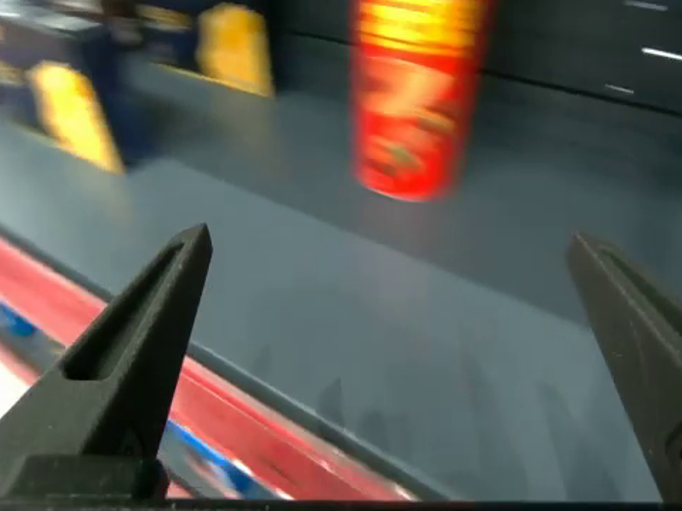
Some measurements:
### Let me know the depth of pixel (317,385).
About 247 mm

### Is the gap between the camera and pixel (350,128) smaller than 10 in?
Nope

